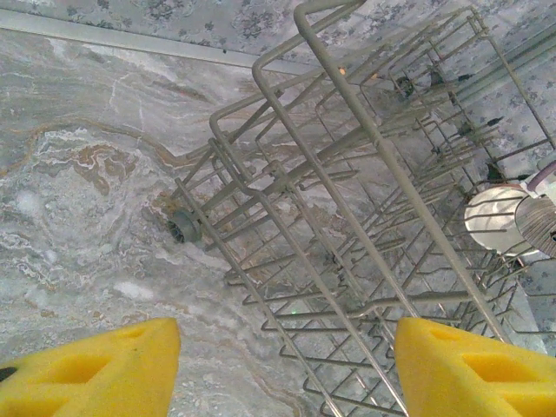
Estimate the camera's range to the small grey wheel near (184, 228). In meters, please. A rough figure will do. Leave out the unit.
0.30
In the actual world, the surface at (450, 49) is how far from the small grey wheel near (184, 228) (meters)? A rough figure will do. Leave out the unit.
0.57
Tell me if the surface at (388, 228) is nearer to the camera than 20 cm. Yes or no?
no
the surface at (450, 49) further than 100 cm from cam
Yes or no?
no
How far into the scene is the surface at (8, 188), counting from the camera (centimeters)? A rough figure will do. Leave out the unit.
27
